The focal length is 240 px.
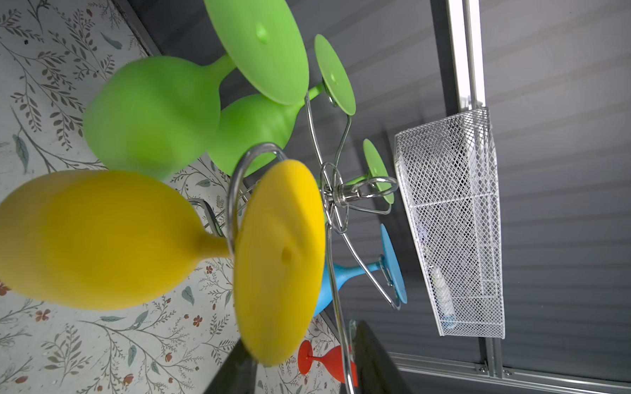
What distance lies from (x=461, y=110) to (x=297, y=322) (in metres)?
0.368

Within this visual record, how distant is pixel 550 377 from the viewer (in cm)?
65.5

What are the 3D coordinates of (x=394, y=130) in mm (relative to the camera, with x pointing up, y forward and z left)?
(105, 415, -135)

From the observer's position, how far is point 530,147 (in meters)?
0.374

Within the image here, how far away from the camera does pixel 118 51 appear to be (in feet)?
1.196

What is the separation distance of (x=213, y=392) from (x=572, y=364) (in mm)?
943

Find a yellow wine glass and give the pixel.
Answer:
(89, 241)

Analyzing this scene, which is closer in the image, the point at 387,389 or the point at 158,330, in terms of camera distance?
the point at 387,389

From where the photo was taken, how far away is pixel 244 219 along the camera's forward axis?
2.81 inches

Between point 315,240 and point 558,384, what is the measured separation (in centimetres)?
94.4

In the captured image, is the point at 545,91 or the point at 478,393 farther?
the point at 478,393

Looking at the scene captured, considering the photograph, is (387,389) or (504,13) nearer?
(387,389)

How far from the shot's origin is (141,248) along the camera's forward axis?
4.24 inches

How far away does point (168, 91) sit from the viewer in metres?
0.156

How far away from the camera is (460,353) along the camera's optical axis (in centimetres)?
73.3

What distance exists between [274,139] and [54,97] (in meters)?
0.290

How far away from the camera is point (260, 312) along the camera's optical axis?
7.5cm

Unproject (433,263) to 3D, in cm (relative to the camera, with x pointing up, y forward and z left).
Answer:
(-10.3, 39.6, -19.3)
